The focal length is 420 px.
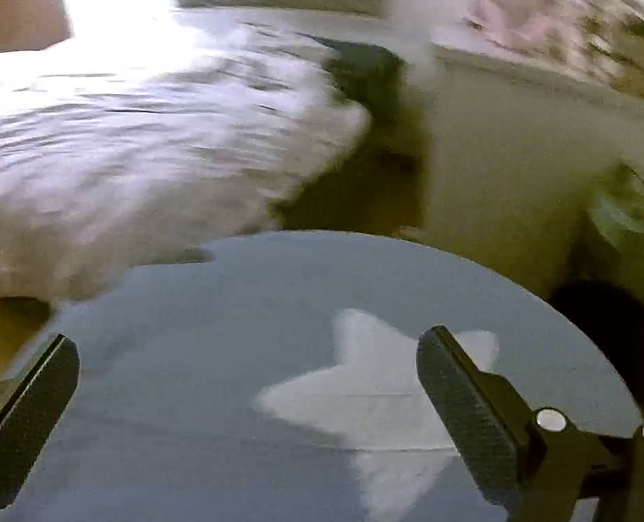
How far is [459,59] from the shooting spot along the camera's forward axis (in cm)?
70.0

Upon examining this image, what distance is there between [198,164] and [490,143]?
22.21 inches

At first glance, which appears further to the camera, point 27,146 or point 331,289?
point 27,146

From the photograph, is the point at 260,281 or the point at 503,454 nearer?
the point at 503,454

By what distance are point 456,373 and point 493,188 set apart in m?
0.812

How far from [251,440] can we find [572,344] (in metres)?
0.332

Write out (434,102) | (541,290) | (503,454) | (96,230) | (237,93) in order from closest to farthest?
(503,454), (96,230), (434,102), (541,290), (237,93)

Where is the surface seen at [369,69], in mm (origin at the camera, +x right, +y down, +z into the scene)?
(209, -747, 1553)

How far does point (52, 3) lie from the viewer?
6.195 feet

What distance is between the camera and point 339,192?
1262 millimetres

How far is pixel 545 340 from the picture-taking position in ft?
1.283

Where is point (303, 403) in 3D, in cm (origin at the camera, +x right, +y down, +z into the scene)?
(-1.1, 11.0, 31.5)

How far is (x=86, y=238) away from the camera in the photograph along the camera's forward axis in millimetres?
586

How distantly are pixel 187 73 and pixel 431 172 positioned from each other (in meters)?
1.212

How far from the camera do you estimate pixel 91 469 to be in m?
0.231

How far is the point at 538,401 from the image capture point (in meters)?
0.329

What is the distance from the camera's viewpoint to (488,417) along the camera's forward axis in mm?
80

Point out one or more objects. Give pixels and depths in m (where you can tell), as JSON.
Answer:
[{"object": "white nightstand", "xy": [547, 157], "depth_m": 0.748}, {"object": "black trash bin", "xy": [616, 343]}, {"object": "white ruffled cover", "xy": [92, 150], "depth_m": 0.813}, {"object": "round blue rug", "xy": [189, 446], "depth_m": 0.266}, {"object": "green canister", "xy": [629, 219]}]
